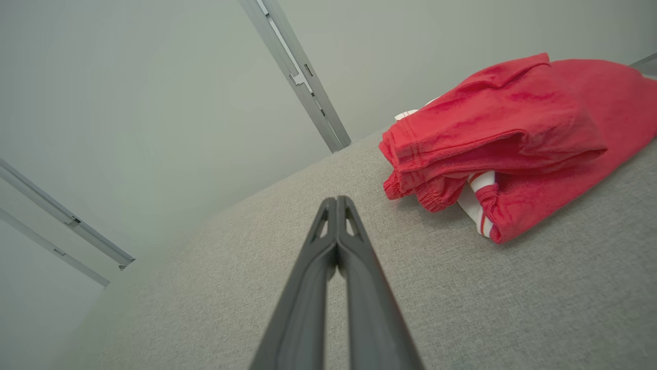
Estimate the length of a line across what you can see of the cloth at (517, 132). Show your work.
Actual size ≈ 13.4 cm
Edge pixels: (480, 71), (562, 206)
Size in pixels = √((562 − 480)² + (206 − 71)²) = 158 px
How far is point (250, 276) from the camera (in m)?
0.316
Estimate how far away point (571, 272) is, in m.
0.165
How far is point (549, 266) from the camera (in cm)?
17.4
